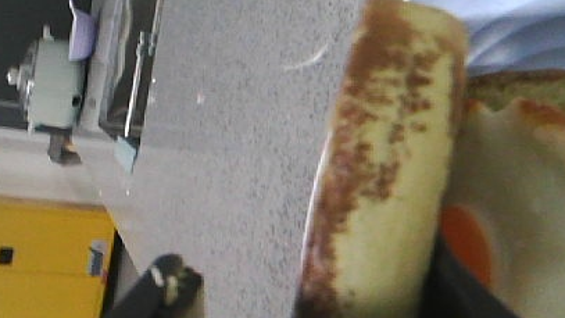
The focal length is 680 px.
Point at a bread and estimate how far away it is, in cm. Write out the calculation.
Position in the image: (382, 214)
Edges: (307, 226), (430, 251)
Size in the image = √((430 − 307)² + (251 − 226)²) = 126 px
Actual size ≈ 1.8 cm
Depth = focal length × actual size / size in the image = 680 × 1.8 / 126 = 9.7 cm
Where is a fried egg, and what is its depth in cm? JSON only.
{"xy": [542, 229], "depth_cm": 16.0}
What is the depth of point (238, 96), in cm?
50.1
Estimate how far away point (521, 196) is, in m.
0.17
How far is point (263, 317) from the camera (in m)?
0.39
